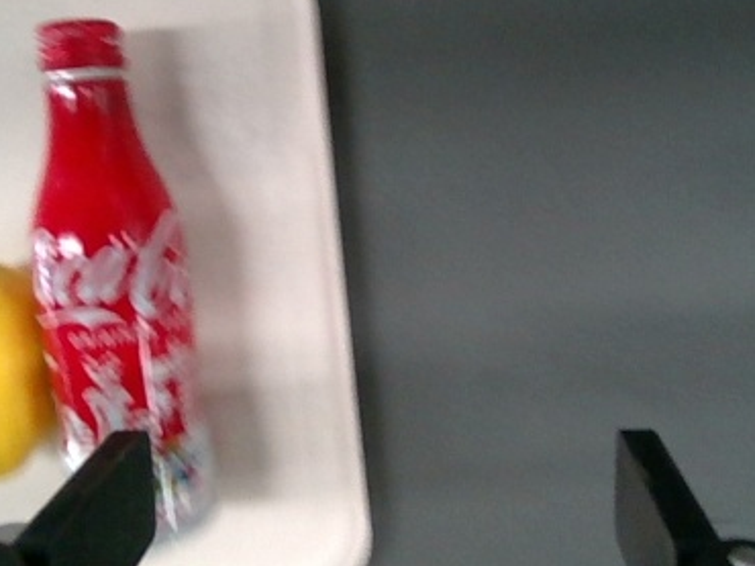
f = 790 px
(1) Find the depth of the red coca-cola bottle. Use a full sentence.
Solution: The red coca-cola bottle is at a depth of 10.3 in.
